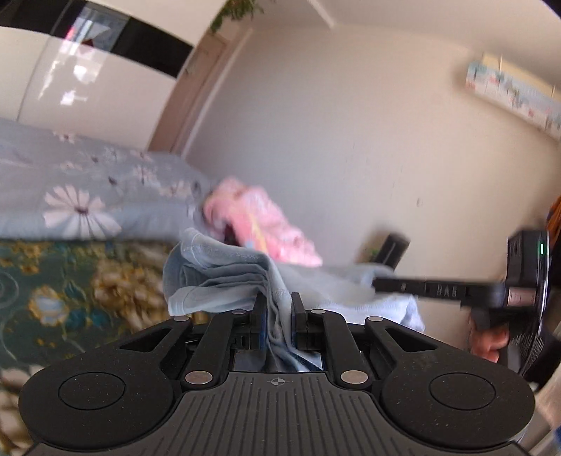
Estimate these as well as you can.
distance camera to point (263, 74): 253.1 cm
